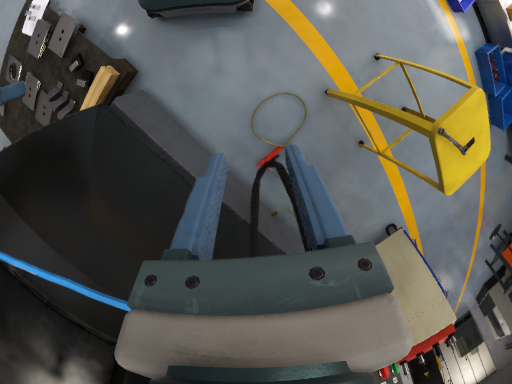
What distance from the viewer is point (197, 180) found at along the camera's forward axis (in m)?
0.129

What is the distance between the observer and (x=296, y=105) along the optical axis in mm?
956

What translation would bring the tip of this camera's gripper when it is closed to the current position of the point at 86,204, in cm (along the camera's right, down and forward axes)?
(-38.4, 5.5, 20.5)

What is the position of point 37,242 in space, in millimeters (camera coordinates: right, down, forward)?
(-408, 94, 234)

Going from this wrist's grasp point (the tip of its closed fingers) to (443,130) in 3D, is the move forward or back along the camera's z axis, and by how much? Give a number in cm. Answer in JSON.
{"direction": "forward", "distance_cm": 19.2}

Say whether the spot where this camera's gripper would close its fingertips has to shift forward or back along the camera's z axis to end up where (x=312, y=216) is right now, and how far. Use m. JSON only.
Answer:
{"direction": "back", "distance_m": 0.075}

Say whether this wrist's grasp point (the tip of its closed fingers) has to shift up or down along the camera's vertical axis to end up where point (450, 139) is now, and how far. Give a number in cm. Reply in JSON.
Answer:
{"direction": "up", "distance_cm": 10.8}

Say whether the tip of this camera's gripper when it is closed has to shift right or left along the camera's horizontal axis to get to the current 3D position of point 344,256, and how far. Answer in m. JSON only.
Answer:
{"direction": "right", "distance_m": 0.027}

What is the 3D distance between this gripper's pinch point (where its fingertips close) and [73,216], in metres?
0.425

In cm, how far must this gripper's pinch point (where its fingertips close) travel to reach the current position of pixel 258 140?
91.4

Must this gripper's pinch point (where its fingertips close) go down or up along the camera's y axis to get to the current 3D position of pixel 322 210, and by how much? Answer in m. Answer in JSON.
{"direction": "down", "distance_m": 0.035}

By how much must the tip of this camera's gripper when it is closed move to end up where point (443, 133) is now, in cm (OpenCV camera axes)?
(46.0, -11.6, 19.4)

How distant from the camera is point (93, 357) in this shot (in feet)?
0.882

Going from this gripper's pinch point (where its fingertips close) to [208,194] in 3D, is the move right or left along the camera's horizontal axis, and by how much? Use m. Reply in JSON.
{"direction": "left", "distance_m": 0.026}

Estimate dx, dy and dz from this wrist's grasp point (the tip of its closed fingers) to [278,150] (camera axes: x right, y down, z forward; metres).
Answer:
(0.115, -0.184, 0.892)

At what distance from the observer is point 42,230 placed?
0.249 m

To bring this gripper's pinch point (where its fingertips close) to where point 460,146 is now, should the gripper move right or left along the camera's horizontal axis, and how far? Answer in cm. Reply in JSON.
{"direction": "right", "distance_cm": 56.3}

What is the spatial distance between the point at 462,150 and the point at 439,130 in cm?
14.5
